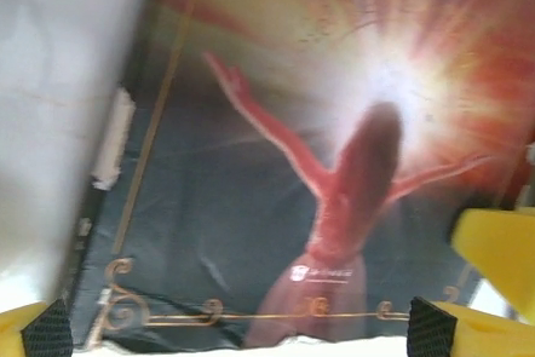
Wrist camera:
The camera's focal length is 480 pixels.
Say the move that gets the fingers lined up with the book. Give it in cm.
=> right by 3.3 / up by 4.6
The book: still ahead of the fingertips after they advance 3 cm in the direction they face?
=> Yes.
